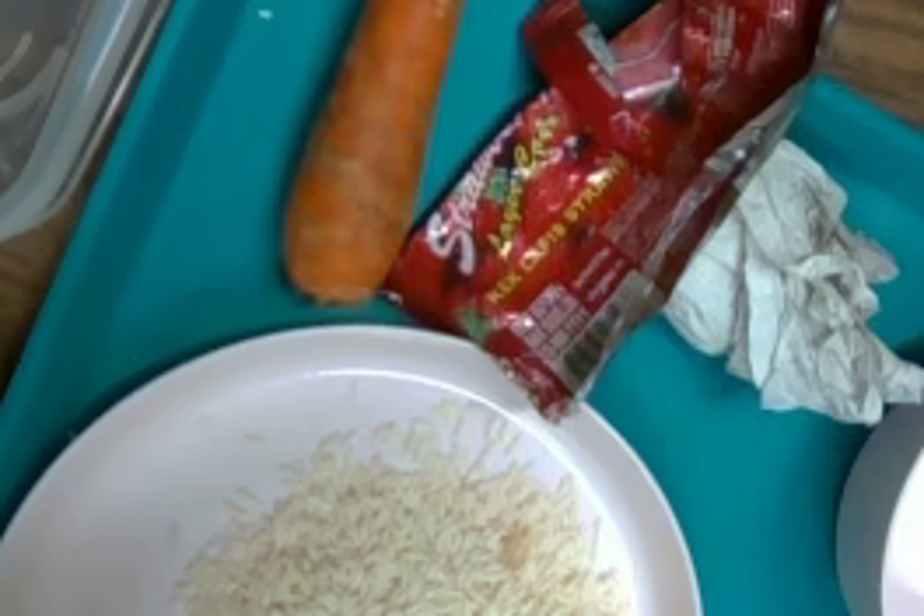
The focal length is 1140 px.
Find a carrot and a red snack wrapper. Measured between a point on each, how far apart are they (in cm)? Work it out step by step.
Carrot: at (351, 190), depth ≈ 26.0 cm
Red snack wrapper: at (544, 260), depth ≈ 28.5 cm
Gap across the image ≈ 4.6 cm
Depth gap = 28.5 - 26.0 = 2.5 cm
Total distance = √(gap across the image² + depth gap²) = √(4.6² + 2.5²) = 5.2 cm
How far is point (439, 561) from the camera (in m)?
0.30
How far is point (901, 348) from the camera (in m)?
0.33
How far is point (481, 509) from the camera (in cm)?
30.0
